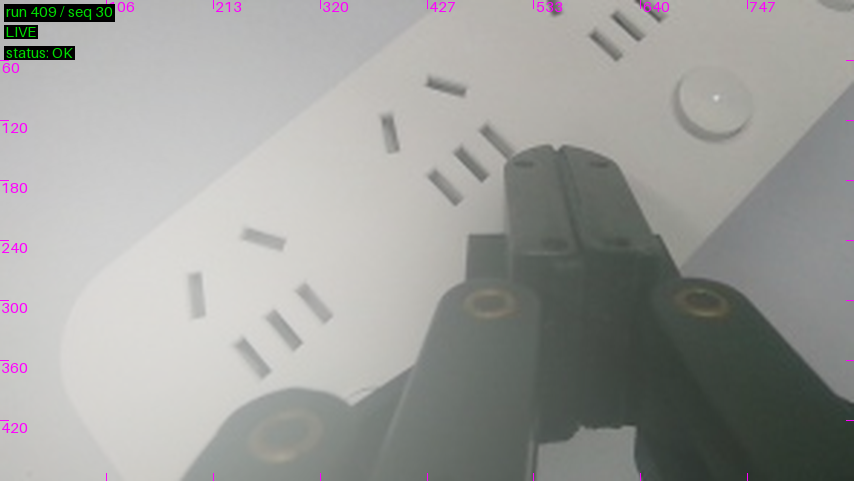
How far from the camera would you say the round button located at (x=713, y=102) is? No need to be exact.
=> 12 centimetres
